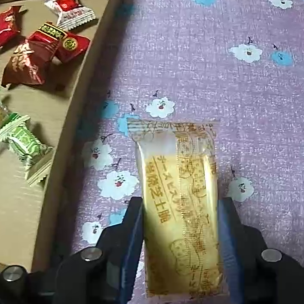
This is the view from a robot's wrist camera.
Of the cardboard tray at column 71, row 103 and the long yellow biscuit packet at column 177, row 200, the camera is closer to the long yellow biscuit packet.
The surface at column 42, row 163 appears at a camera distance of 183 mm.
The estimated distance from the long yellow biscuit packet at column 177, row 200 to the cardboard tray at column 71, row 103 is 103 mm.
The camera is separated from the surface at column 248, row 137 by 185 mm.
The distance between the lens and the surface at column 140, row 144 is 124 mm.
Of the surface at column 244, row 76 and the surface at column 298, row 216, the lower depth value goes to the surface at column 298, row 216.
